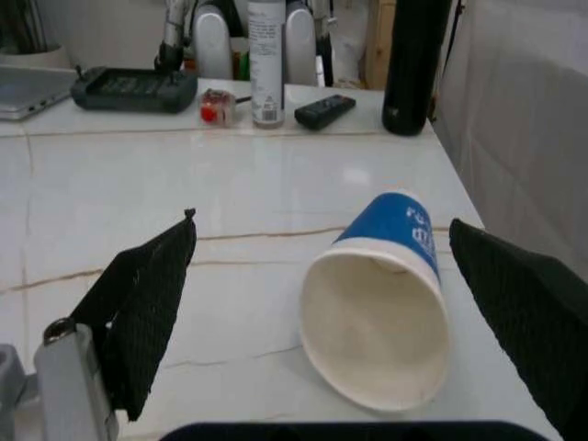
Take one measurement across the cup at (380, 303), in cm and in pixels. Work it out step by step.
Physical span ≈ 8.1 cm
Opposite edges: (302, 317), (440, 293)
Apparent span = √((440 - 302)² + (317 - 293)²) = 140 px
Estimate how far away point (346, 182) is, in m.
0.372
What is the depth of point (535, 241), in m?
0.980
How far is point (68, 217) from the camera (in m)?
0.318
